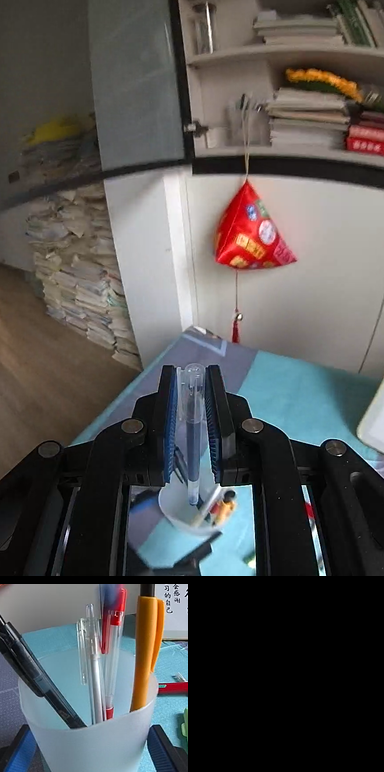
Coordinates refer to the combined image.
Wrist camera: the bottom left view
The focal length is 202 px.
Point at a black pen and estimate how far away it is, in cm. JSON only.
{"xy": [27, 666], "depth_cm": 10.5}
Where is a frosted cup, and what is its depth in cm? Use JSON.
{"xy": [93, 741], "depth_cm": 8.4}
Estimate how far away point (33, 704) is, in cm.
11.2
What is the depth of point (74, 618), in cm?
62.9
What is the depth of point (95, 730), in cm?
8.1
